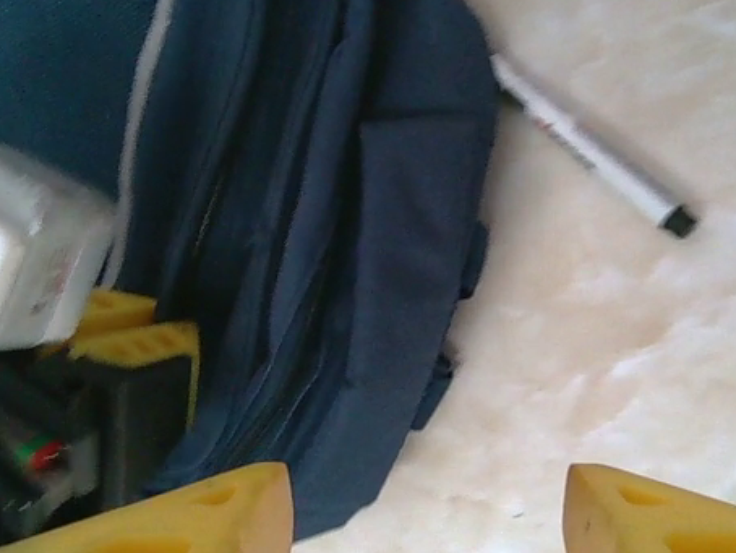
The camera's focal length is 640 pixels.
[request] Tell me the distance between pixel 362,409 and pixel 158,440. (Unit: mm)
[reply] 69mm.
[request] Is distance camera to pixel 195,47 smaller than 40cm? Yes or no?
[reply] Yes.
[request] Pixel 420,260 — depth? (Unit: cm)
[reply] 21.9cm.
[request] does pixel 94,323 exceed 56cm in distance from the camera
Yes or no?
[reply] No.
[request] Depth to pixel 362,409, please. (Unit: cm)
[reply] 22.1cm.
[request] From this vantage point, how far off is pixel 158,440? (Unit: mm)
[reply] 221mm.
